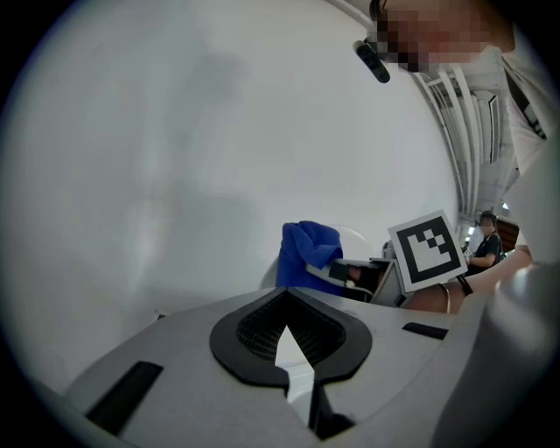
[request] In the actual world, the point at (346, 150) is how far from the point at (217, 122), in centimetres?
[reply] ~55.6 cm
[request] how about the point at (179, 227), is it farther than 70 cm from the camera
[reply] no
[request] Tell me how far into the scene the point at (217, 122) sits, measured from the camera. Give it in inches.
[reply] ~14.4 in
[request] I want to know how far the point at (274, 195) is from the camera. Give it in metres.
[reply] ~0.505 m
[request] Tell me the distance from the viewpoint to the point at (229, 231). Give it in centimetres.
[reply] ~49.0 cm
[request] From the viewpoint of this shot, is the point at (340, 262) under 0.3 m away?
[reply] yes
